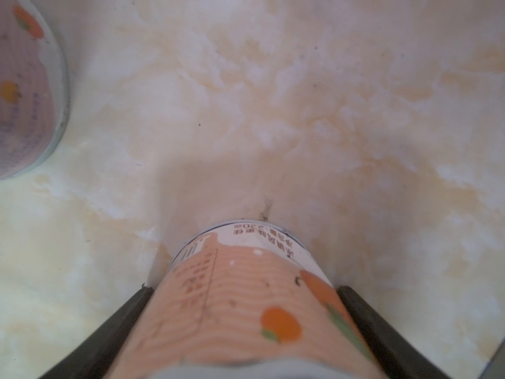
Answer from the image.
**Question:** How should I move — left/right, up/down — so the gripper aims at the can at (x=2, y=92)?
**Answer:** left: 2.8 inches; up: 3.2 inches

